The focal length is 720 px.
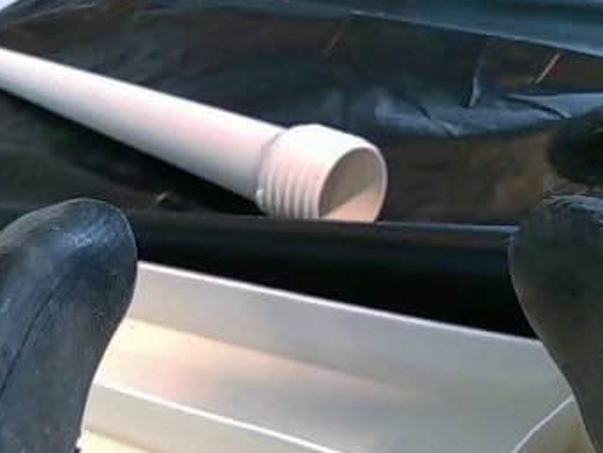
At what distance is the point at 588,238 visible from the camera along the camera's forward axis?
8.5 centimetres

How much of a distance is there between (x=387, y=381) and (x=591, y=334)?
0.391 ft

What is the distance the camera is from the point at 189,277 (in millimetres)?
213

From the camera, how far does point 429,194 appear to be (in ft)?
1.048

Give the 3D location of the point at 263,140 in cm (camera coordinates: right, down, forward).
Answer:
(-1.6, -3.5, 28.2)

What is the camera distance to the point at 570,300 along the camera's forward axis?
0.291 ft

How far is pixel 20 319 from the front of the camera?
68mm

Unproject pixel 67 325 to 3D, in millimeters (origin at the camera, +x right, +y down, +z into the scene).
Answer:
(-25, 11, 76)

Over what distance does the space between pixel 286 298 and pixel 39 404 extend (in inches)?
5.47

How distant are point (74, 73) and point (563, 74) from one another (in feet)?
0.885

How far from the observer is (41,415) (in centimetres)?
7.0

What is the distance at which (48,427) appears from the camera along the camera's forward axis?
72 mm

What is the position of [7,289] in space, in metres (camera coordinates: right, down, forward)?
(-0.029, 0.006, 0.069)

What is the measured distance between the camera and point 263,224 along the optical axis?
25.3 cm

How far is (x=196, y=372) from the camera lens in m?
0.212

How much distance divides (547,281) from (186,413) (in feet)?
0.375
